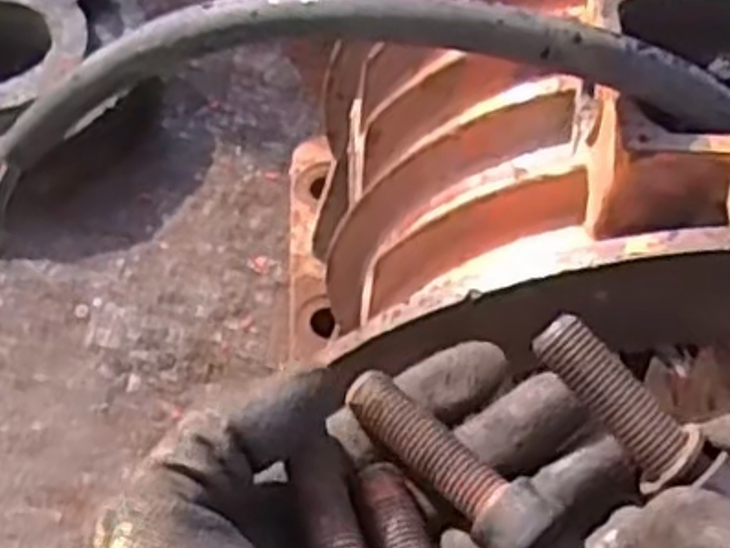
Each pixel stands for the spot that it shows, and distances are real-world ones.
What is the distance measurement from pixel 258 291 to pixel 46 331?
6.36 inches

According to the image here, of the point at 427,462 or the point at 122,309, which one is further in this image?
the point at 122,309

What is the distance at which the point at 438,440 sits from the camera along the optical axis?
1.056ft

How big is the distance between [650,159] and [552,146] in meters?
0.082

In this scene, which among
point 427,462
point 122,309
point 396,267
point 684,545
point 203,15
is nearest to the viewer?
point 684,545

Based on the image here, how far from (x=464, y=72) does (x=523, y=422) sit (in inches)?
10.73

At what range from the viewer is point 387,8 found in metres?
0.429

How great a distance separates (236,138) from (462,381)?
2.038 ft

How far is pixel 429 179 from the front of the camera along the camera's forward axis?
554 millimetres

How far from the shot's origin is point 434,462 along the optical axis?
320 millimetres

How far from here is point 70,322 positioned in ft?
2.720

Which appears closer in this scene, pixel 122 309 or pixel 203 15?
pixel 203 15

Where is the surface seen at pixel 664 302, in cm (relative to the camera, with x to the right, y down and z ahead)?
(11.7, 1.1, 44.0)

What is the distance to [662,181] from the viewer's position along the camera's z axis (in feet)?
1.507

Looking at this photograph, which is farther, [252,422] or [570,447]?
[570,447]

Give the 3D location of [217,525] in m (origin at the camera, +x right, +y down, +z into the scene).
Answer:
(-0.038, 0.064, 0.280)

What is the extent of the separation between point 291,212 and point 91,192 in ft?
0.551

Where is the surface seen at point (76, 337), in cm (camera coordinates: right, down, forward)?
(-21.6, 4.8, 82.2)

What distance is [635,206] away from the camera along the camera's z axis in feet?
1.561

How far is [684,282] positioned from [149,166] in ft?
1.875

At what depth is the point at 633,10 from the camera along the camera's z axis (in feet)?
1.673

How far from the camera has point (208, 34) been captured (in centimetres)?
45.4

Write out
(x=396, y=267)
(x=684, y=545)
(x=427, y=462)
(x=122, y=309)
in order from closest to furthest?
(x=684, y=545)
(x=427, y=462)
(x=396, y=267)
(x=122, y=309)
